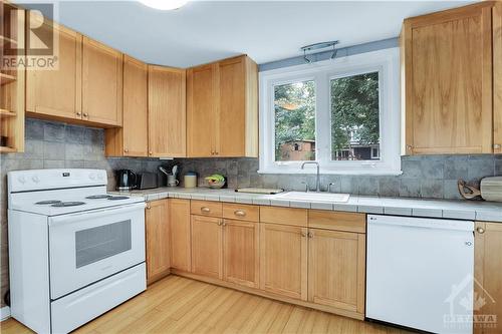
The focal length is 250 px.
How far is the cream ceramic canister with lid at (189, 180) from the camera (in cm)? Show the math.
Edge pixels: (190, 171), (190, 188)
True span ~ 19.9 cm
Span in the image = 188 - 171 = 17 px
Distance = focal length * true span / span in the image = 250 * 19.9 / 17 = 292.6 cm
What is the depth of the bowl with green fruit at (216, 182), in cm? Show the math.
Edge pixels: (204, 181), (226, 181)
True span ~ 25.2 cm
Span in the image = 226 - 204 = 22 px
Distance = focal length * true span / span in the image = 250 * 25.2 / 22 = 286.4 cm
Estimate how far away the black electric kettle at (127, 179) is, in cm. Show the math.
Edge pixels: (115, 179), (137, 179)
True span ~ 23.3 cm
Span in the image = 137 - 115 = 22 px
Distance = focal length * true span / span in the image = 250 * 23.3 / 22 = 264.8 cm
